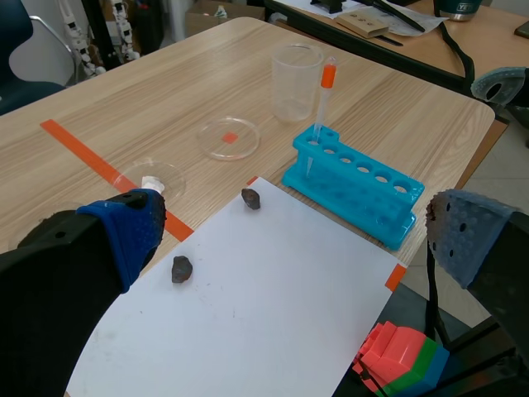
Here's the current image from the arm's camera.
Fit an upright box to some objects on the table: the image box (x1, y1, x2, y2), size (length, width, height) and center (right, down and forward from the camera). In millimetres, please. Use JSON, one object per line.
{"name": "blue test tube rack", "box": [282, 126, 424, 250], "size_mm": [157, 66, 73], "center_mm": [106, -19, 383]}

